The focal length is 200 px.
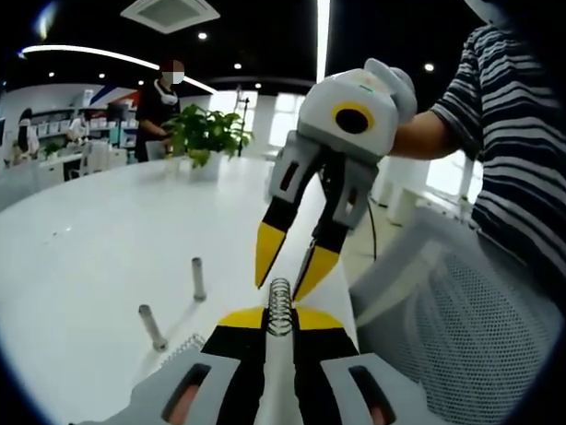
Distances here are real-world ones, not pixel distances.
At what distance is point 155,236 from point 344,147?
1.141 ft

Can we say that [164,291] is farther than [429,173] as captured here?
No

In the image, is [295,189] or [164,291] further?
[164,291]

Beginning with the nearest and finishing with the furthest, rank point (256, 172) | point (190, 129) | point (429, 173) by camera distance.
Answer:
point (190, 129), point (256, 172), point (429, 173)

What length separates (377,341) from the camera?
0.639 ft

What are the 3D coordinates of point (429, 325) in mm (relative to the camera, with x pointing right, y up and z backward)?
(169, -130, -149)

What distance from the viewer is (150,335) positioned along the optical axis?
0.392ft

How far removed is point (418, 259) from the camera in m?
0.21

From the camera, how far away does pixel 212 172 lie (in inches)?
30.77

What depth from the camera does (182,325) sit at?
16.2cm

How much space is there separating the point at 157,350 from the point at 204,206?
0.41 metres

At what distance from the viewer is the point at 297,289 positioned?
0.451ft

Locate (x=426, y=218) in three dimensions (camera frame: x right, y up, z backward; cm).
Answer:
(19.1, -0.8, -21.0)

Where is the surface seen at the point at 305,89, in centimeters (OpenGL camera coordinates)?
(55.8, 306.8, -418.2)

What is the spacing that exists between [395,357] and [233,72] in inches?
206.68

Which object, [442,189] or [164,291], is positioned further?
[442,189]

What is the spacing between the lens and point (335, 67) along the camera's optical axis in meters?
3.02

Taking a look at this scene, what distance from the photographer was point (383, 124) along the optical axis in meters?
0.11

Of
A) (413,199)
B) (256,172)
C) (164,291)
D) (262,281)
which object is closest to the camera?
(262,281)

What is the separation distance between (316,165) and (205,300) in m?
0.20

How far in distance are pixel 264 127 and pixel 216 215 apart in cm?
473.6

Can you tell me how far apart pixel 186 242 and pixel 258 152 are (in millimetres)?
4761

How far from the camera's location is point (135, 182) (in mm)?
610
